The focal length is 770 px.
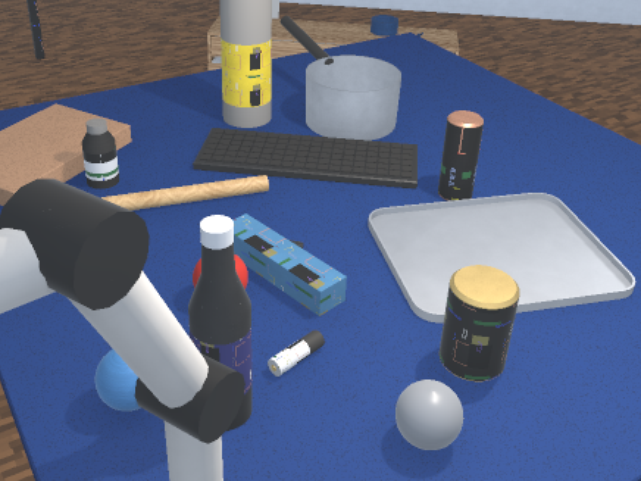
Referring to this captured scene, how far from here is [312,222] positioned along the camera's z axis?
1.119 m

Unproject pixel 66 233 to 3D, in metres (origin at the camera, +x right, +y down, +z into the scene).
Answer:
(-0.125, -0.004, 0.380)

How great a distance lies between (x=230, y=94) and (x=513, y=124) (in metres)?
0.523

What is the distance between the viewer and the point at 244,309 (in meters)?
0.731

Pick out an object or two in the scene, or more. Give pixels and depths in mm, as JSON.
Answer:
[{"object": "can", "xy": [460, 155], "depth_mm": 1128}, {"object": "battery", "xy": [296, 353], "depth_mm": 867}, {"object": "box", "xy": [25, 153], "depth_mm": 1191}, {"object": "bottle", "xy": [100, 155], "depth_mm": 1141}]

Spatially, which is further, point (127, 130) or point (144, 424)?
point (127, 130)

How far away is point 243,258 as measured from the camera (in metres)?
1.024

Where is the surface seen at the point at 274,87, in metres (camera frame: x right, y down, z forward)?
(-0.092, -0.305, 1.517)

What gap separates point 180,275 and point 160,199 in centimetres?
16.7

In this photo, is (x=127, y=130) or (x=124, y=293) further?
(x=127, y=130)

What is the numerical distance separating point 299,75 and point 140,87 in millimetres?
323

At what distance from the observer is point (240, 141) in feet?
4.207

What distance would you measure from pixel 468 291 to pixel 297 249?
258 mm

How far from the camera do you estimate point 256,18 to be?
4.117ft

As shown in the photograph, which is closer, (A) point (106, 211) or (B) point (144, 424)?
(A) point (106, 211)

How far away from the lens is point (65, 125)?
1.275m

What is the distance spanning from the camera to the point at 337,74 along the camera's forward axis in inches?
56.35

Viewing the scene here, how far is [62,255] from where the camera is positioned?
1.241 feet
